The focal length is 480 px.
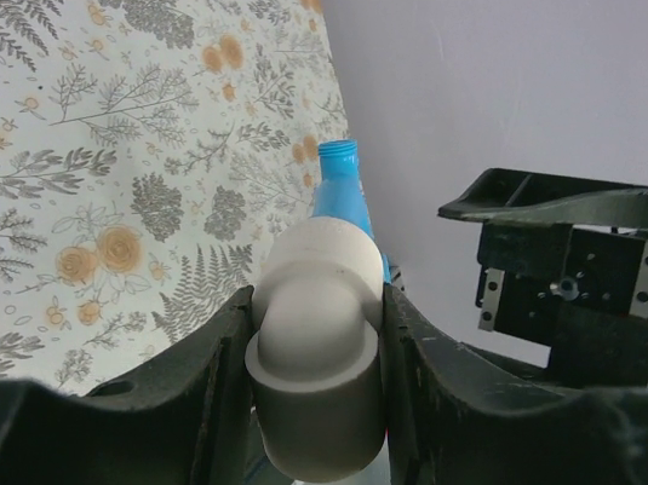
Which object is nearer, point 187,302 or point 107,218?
point 107,218

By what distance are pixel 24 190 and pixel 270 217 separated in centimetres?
28.8

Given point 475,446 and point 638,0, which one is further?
point 638,0

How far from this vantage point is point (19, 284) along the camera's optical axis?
0.324m

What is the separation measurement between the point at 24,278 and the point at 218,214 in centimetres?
20.7

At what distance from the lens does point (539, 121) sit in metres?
0.721

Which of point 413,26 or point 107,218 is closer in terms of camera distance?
point 107,218

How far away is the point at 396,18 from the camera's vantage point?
772 mm

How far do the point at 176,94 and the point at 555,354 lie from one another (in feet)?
1.326

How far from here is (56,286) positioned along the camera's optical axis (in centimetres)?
34.6

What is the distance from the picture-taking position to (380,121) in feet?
2.733

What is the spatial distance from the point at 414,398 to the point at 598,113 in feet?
2.393

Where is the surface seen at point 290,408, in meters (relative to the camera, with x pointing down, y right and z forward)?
(0.038, -0.008, 0.110)

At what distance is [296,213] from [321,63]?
0.893 ft

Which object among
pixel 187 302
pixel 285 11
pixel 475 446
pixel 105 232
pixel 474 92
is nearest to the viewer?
pixel 475 446

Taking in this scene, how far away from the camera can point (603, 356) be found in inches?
10.18

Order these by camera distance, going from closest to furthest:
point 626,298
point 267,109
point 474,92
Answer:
point 626,298 < point 267,109 < point 474,92

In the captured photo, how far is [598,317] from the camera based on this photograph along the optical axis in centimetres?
25.7

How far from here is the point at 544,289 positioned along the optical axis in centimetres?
28.5

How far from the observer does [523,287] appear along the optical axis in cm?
29.3

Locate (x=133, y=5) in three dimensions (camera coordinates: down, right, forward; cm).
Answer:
(-22.2, -17.8, 43.7)

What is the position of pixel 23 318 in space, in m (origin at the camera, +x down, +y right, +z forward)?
(0.052, -0.206, 0.323)

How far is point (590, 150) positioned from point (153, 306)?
2.125 ft
